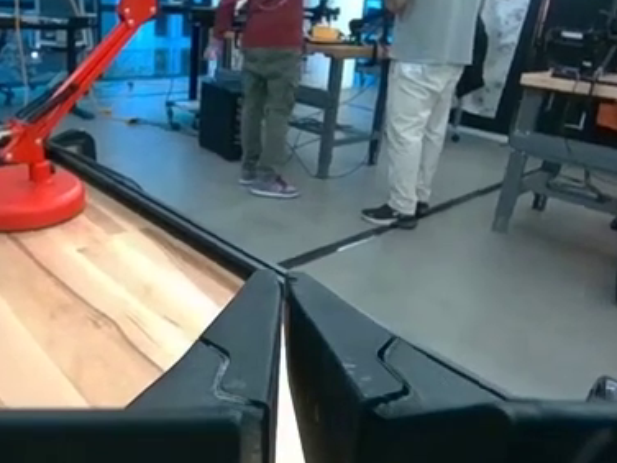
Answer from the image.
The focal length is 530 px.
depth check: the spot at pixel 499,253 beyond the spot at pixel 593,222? no
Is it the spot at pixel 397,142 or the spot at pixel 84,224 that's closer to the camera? the spot at pixel 84,224
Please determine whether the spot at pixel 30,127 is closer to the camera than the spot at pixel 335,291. yes
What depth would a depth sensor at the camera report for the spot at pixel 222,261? 0.51 meters
